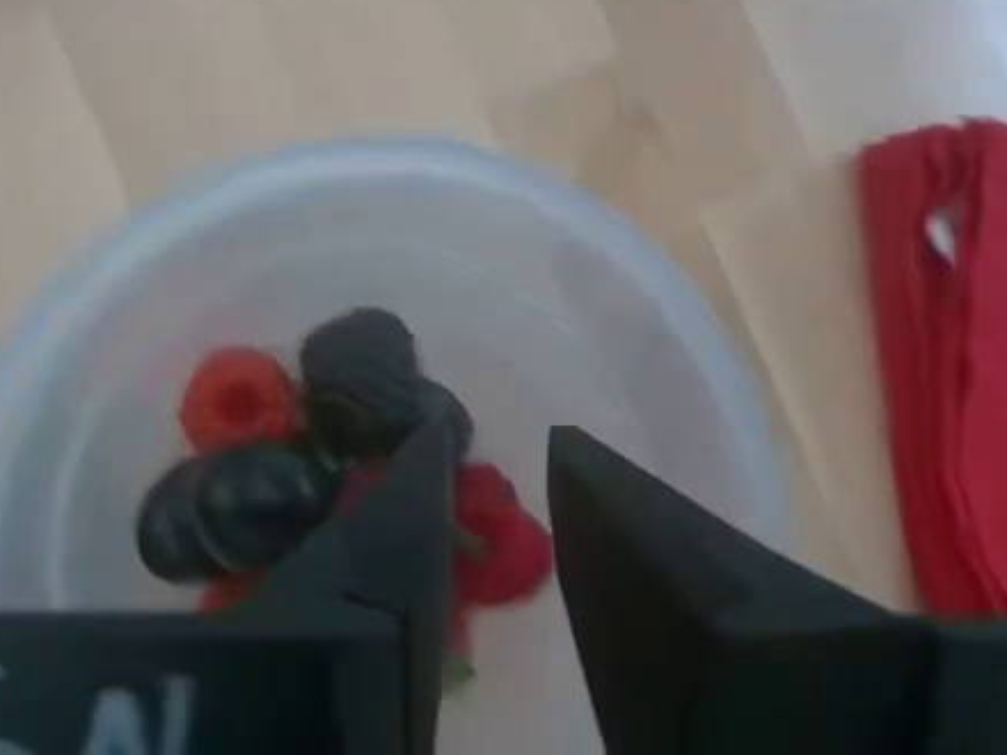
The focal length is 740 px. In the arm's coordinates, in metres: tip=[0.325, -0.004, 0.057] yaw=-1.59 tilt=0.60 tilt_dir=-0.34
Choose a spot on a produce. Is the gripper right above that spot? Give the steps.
Produce: pixel (310, 440)
Where the gripper would land: (422, 477)
Offset right in the picture ~ -0.028 m
Offset up in the picture ~ 0.007 m
Picture right, in the arm's axes = (cos(yaw), sin(yaw)) = (cos(-1.59), sin(-1.59)) = (-0.019, -1.000)
Picture up, in the arm's axes = (-sin(yaw), cos(yaw)) = (1.000, -0.019)
Move = offset right * picture right + offset up * picture up = -0.028 * (-0.019, -1.000) + 0.007 * (1.000, -0.019) = (0.008, 0.028) m
Goal = tip + move = (0.325, -0.004) + (0.008, 0.028) = (0.333, 0.024) m
Length of the move = sqrt(0.008**2 + 0.028**2) = 0.029 m
Lined up (within 0.02 m)? 0.029 >= 0.02, so no
